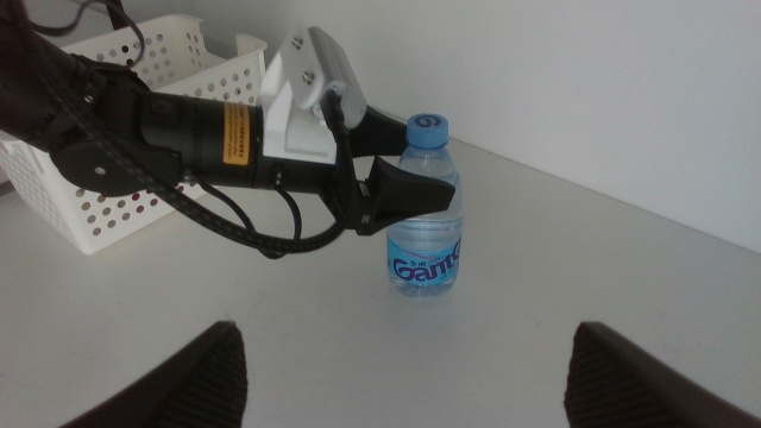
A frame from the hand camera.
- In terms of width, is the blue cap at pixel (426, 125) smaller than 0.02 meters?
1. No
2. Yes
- 1
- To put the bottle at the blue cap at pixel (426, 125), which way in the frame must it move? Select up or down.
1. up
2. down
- 1
